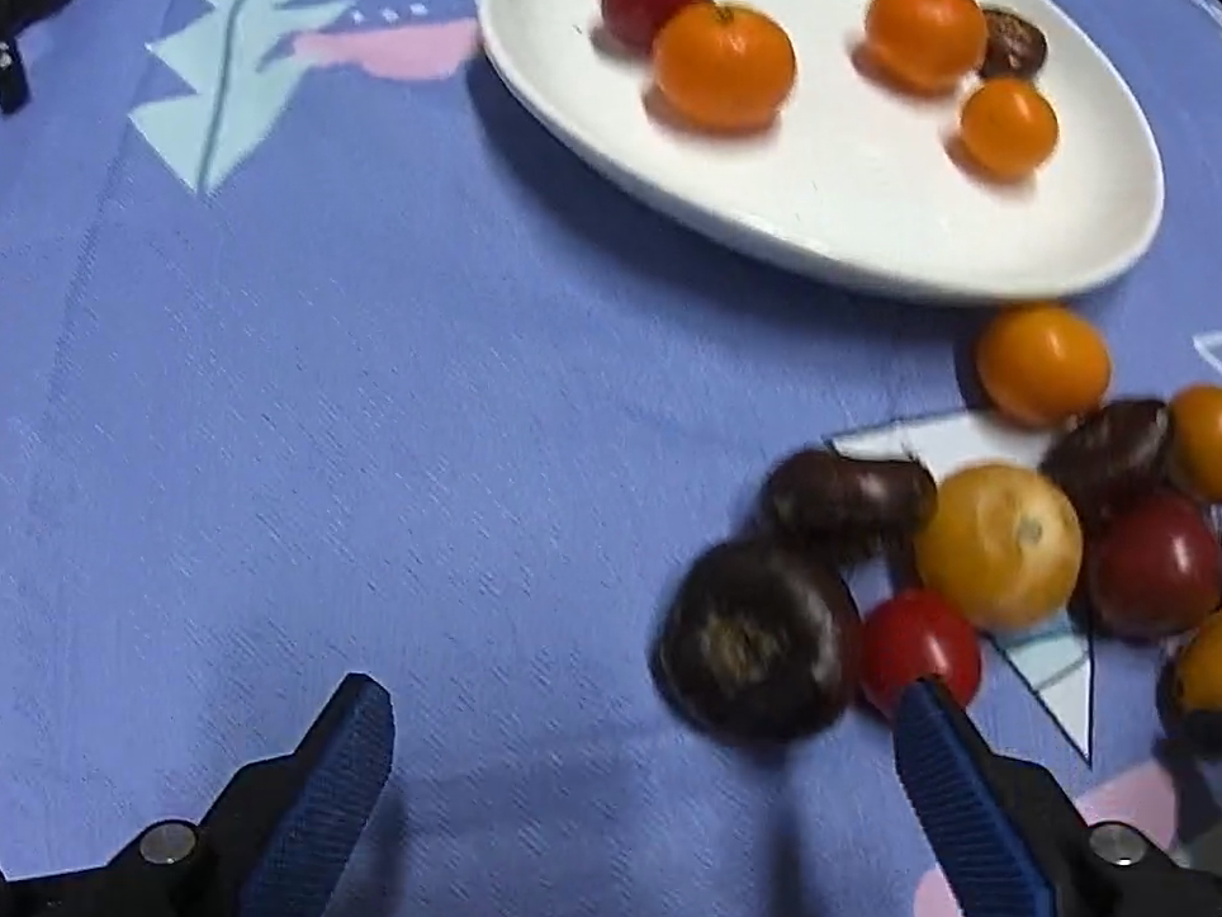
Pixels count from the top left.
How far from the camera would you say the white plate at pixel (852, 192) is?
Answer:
approximately 22.9 centimetres
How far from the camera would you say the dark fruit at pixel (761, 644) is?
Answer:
approximately 15.0 centimetres
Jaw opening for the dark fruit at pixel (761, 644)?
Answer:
approximately 4.1 centimetres
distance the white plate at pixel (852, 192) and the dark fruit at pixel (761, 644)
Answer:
approximately 15.3 centimetres
